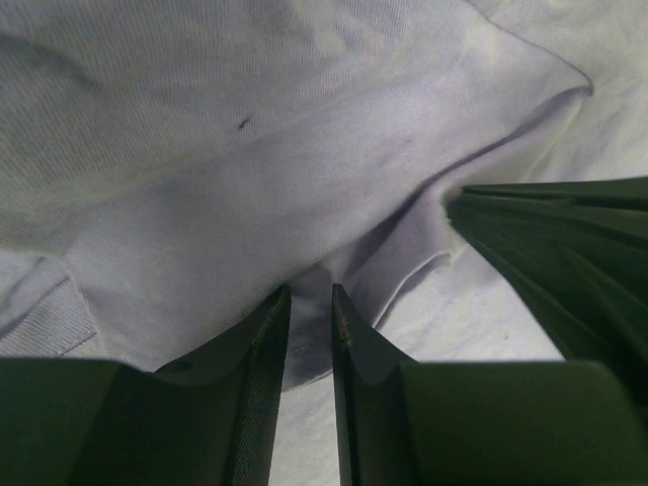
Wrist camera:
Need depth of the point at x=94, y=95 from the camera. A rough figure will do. 6 centimeters
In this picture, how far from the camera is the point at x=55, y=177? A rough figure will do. 7 centimeters
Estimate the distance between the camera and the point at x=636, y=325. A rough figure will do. 10 centimeters
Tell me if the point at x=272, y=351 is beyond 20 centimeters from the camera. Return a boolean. false
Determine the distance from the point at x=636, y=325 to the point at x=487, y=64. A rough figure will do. 10 centimeters
